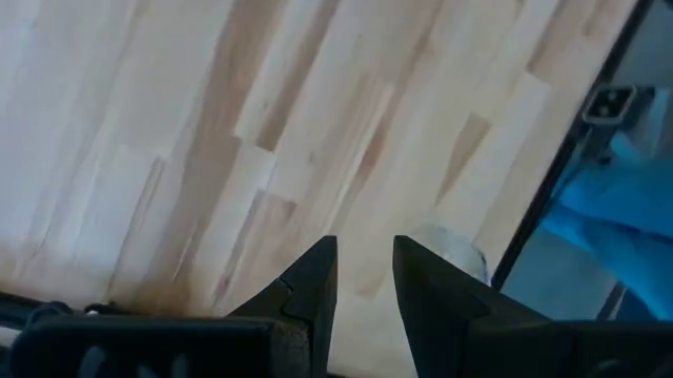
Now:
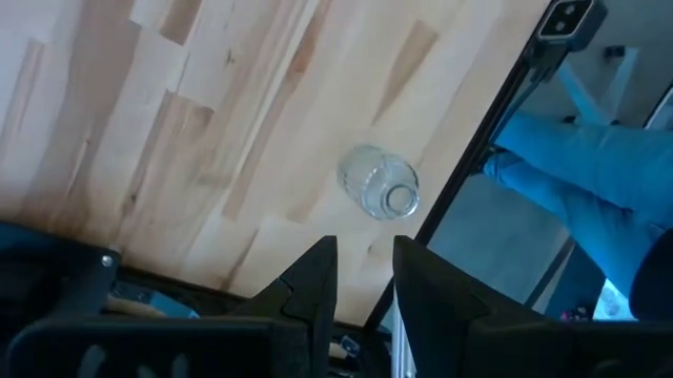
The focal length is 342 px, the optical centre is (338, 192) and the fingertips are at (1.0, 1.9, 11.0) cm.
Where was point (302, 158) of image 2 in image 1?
[372, 238]
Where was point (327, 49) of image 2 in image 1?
[394, 144]
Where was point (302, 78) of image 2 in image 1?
[373, 169]
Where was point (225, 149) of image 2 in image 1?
[305, 236]
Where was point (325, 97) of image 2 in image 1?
[393, 184]
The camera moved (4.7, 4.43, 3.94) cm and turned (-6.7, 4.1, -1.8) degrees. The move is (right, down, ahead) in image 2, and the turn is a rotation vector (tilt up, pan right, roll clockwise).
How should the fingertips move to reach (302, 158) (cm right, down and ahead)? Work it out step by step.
Same point in image 1: (372, 238)
Lens distortion: small
Without the rotation = (372, 238) rotated by (6.7, -4.1, 1.8) degrees = (346, 198)
Disparity in x = 346 - 302 = 44 px
Pixels from centre = 346 - 338 = 8 px
Depth = (focal length * move right - pixels from centre * move ahead) / disparity = (342 * 4.7 - 8 * 3.94) / 44 = (1607.4 - 31.52) / 44 = 1575.88 / 44 = 35.8 cm
Right of the camera = (x - centre x) * depth / focal length = (302 - 338) * 35.8 / 342 = -3.8 cm
Down from the camera = (y - centre y) * depth / focal length = (158 - 192) * 35.8 / 342 = -3.6 cm
From the fingertips = (right, down, depth) - fingertips = (-3.8, -3.6, 35.8) - (1.0, 1.9, 11.0) = (-4.8, -5.5, 24.8) cm
Between the fingers? no
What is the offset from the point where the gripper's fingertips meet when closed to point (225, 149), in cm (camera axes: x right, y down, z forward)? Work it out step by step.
Same point in image 1: (305, 236)
Lens distortion: small
Without the rotation = (305, 236) rotated by (6.7, -4.1, 1.8) degrees = (280, 195)
Disparity in x = 280 - 225 = 55 px
Pixels from centre = 280 - 338 = -58 px
Depth = (focal length * move right - pixels from centre * move ahead) / disparity = (342 * 4.7 - (-58) * 3.94) / 55 = (1607.4 - (-228.52)) / 55 = 1835.92 / 55 = 33.4 cm
Right of the camera = (x - centre x) * depth / focal length = (225 - 338) * 33.4 / 342 = -11.0 cm
Down from the camera = (y - centre y) * depth / focal length = (149 - 192) * 33.4 / 342 = -4.2 cm
From the fingertips = (right, down, depth) - fingertips = (-11.0, -4.2, 33.4) - (1.0, 1.9, 11.0) = (-12.0, -6.1, 22.4) cm
Between the fingers? no
